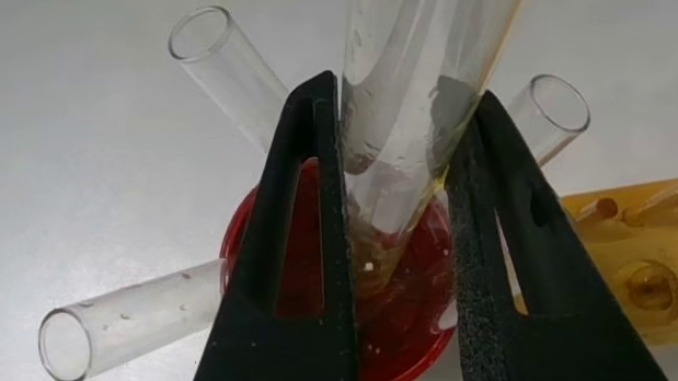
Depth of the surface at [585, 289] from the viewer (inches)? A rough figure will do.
3 inches
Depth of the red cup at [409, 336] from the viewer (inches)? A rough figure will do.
9 inches
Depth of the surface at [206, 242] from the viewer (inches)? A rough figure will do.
13 inches
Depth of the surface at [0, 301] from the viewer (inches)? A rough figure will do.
13 inches
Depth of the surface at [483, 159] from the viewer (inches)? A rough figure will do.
4 inches
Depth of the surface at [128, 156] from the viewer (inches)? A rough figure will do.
14 inches
